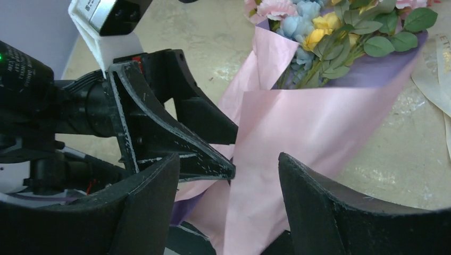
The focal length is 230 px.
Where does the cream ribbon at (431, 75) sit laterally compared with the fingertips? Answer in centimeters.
right 33.0 cm
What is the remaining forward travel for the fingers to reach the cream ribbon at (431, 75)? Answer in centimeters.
23.6 cm
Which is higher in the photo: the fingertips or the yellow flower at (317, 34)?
the yellow flower at (317, 34)
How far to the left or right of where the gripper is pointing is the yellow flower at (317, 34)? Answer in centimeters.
right 14.8 cm
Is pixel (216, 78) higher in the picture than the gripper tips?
yep
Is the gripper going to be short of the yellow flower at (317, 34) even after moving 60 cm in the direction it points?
nope
